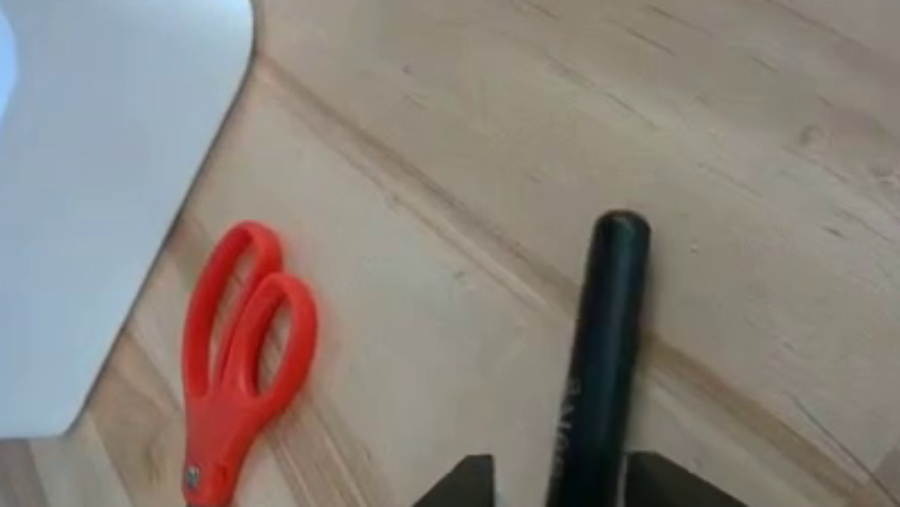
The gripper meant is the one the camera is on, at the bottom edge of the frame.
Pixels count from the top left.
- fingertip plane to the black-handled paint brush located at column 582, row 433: 12 mm
